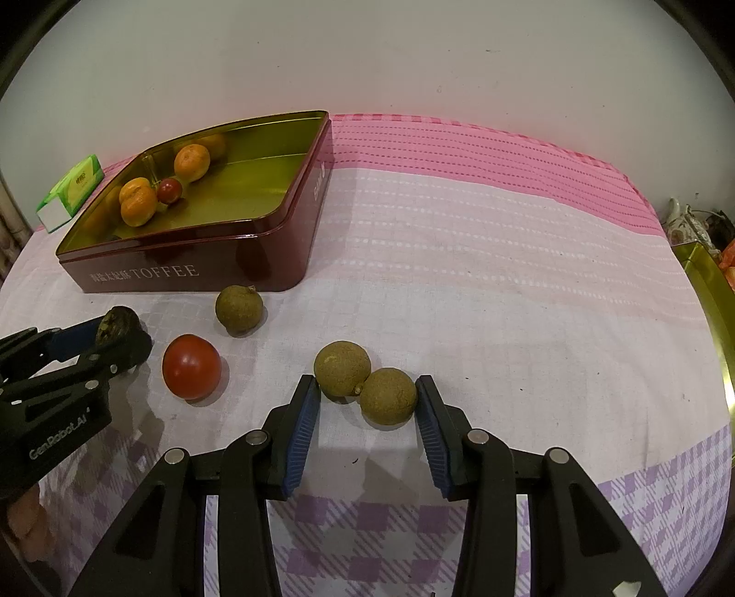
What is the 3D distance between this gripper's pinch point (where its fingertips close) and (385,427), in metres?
0.020

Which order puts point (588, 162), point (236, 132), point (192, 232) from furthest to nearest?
point (588, 162), point (236, 132), point (192, 232)

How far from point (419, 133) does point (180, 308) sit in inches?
11.93

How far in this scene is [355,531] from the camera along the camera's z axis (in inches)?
3.60

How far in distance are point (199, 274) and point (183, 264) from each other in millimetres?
12

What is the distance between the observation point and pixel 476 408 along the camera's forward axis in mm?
121

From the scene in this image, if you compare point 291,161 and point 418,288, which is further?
point 291,161

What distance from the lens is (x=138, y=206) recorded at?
0.186 m

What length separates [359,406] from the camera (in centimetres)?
12.3

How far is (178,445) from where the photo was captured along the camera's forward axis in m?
0.108

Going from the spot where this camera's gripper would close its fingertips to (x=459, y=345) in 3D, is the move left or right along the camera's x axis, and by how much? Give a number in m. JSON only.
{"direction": "right", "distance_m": 0.046}

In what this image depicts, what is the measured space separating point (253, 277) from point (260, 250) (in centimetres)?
2.2

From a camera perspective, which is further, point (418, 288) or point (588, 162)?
point (588, 162)

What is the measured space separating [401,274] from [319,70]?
1.050 ft

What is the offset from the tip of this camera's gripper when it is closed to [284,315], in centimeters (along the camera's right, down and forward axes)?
(-4.6, -3.4, 2.0)

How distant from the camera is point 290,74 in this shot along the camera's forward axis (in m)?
0.268

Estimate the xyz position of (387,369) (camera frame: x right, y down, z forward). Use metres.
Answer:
(0.008, 0.024, 0.114)

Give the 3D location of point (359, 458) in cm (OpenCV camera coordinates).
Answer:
(-0.3, 6.3, 11.0)

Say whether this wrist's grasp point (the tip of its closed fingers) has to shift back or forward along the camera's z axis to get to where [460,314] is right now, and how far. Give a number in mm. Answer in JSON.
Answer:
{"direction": "forward", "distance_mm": 20}

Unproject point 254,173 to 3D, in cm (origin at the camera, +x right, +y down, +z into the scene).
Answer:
(-11.0, -13.6, 23.9)

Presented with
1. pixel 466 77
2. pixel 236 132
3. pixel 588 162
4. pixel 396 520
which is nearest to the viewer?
pixel 396 520

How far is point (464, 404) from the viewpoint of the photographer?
123 mm

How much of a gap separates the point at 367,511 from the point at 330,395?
5.6 cm

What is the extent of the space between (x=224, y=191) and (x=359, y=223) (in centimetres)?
14.2

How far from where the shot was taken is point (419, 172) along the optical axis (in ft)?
0.760

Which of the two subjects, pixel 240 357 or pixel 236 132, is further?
pixel 236 132

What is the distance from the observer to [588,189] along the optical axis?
0.798 ft
